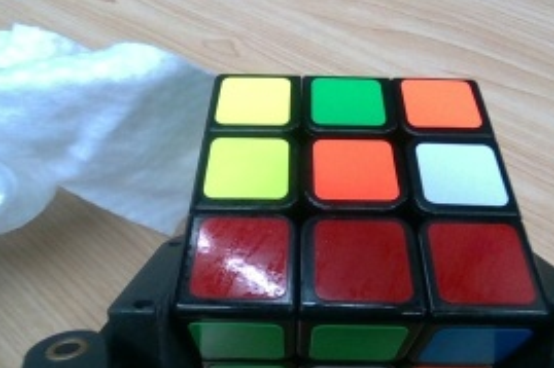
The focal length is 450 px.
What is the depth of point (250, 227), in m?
0.074
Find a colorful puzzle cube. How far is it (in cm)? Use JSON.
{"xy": [359, 295], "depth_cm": 6.7}
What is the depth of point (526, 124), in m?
0.182
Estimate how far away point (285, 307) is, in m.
0.066
